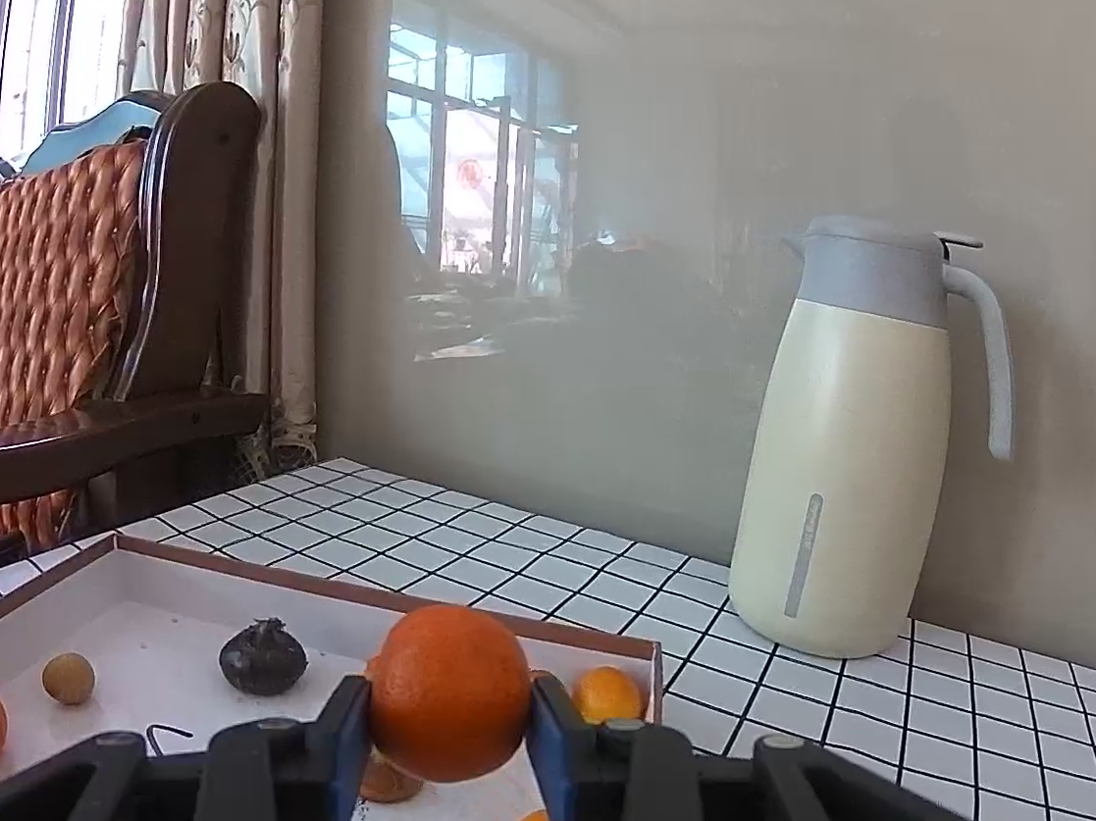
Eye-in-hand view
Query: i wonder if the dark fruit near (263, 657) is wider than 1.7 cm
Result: Yep
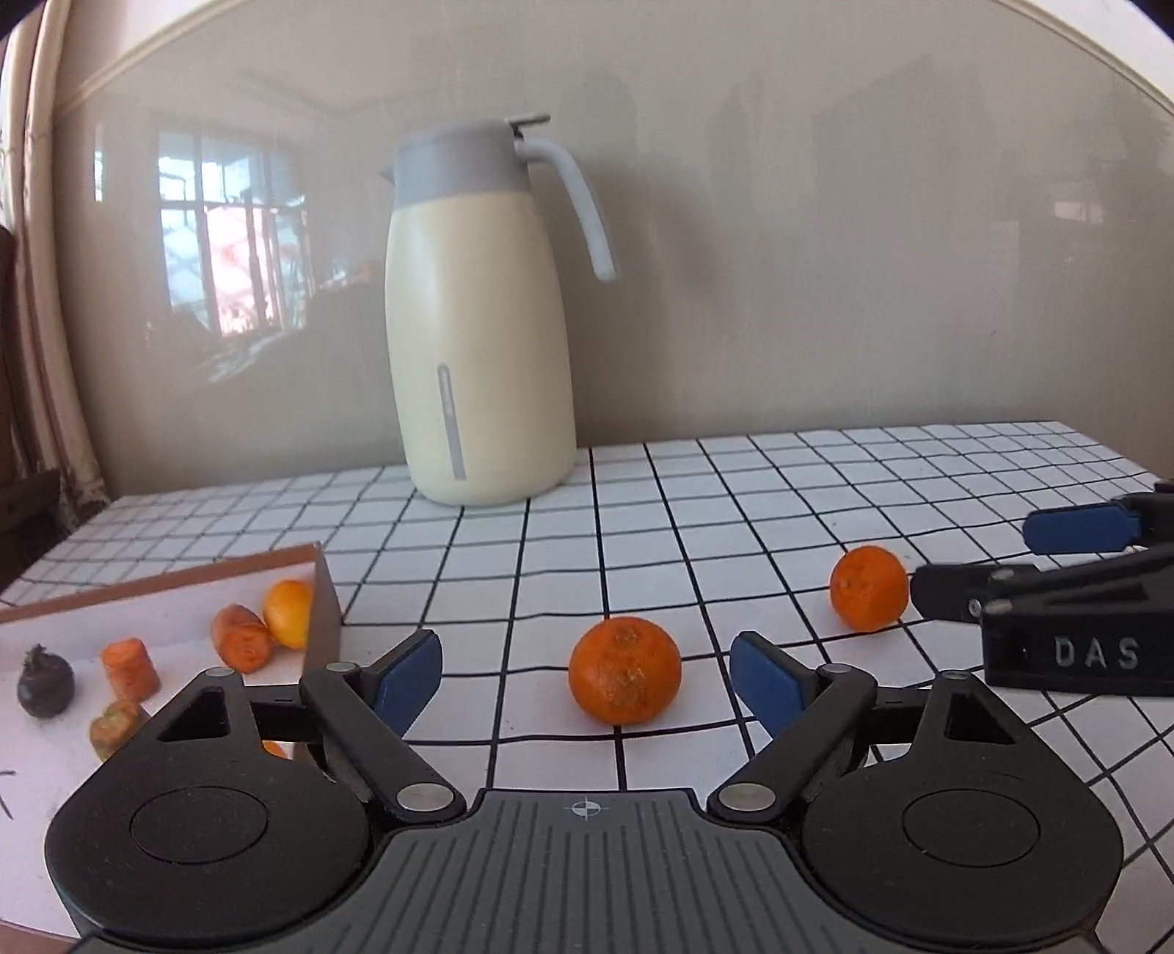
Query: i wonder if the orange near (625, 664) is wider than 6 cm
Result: Nope
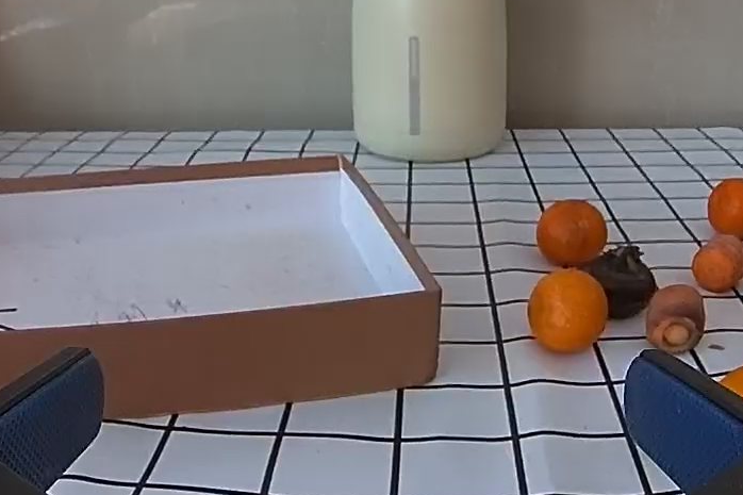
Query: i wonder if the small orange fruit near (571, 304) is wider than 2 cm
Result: Yep
